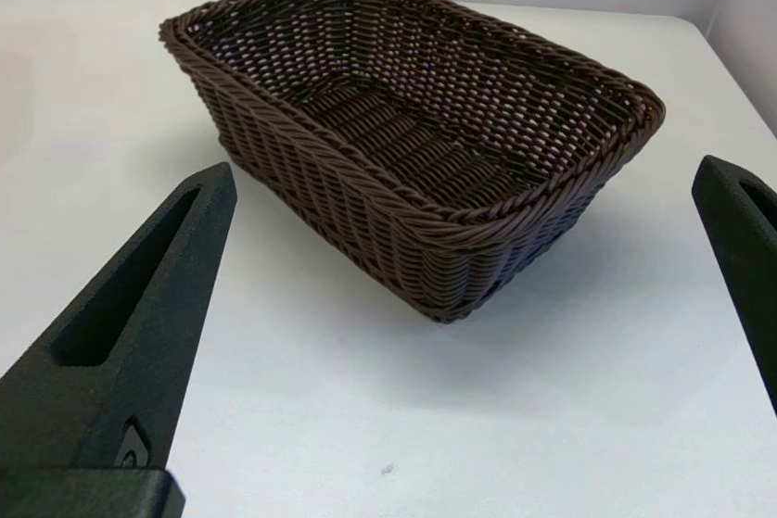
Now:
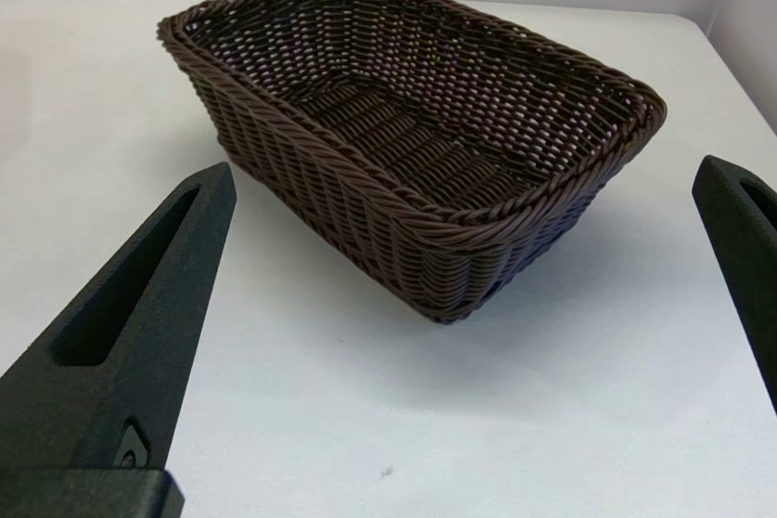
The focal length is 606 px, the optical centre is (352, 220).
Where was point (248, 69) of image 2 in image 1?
[249, 70]
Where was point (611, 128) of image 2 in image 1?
[610, 128]
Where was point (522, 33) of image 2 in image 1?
[521, 35]
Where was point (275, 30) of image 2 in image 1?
[277, 31]
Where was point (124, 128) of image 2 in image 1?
[126, 129]
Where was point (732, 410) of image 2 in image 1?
[731, 408]
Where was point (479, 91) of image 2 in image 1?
[479, 92]
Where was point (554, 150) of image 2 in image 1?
[553, 151]
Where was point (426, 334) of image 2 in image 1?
[426, 333]
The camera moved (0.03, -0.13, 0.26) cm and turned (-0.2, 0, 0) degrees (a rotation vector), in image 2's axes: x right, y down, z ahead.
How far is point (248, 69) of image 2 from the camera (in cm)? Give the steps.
Match in image 1: (249, 70)
Lens distortion: small
Corrected for the turn = (249, 70) rotated by (0.2, 0, 0) degrees = (249, 68)
Shift in x = 249 - 248 = 1 px, too small to triangulate
Depth ≈ 50.1 cm
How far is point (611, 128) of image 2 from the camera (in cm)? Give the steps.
Match in image 1: (610, 128)
Lens distortion: small
Corrected for the turn = (610, 128) rotated by (0.2, 0, 0) degrees = (610, 126)
Shift in y = 126 - 128 = -2 px, too small to triangulate
Depth ≈ 41.8 cm
